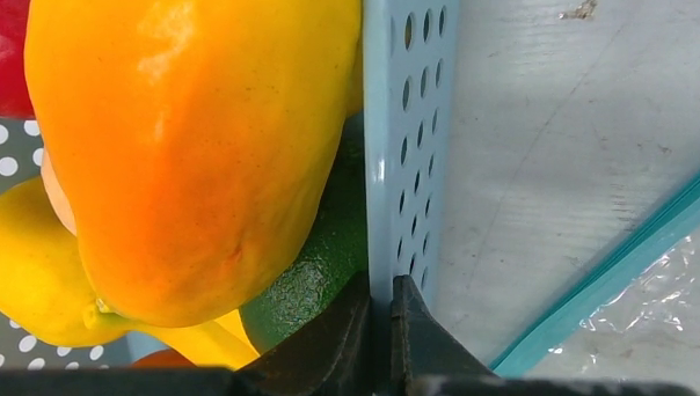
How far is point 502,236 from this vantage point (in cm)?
19.5

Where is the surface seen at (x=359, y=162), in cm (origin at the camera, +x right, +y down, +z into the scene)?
(0.4, -1.1, 16.4)

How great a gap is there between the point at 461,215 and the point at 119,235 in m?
0.130

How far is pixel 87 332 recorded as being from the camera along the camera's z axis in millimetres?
220

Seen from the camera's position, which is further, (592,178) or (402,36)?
(592,178)

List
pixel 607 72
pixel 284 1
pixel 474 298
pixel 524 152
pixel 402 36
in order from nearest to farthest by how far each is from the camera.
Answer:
1. pixel 284 1
2. pixel 402 36
3. pixel 607 72
4. pixel 524 152
5. pixel 474 298

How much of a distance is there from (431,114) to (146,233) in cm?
9.0

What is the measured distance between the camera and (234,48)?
0.302ft

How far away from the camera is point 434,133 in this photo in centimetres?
16.4

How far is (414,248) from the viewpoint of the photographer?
0.506ft

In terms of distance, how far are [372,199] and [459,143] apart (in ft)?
0.277

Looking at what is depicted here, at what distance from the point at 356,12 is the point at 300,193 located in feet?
0.136

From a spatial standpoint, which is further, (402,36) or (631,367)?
(631,367)

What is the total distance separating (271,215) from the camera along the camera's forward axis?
11.6cm

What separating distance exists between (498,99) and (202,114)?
11.7cm

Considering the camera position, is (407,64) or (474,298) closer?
(407,64)

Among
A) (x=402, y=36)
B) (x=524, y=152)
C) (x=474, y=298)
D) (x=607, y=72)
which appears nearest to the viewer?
(x=402, y=36)

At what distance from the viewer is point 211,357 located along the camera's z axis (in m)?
0.230

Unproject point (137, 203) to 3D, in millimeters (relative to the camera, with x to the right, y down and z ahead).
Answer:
(-41, 1, 102)

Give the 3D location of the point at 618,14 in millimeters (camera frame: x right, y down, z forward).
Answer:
(85, -58, 153)

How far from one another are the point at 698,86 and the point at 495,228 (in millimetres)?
84

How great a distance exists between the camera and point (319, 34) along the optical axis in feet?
0.323

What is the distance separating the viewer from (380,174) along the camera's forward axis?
0.113 m
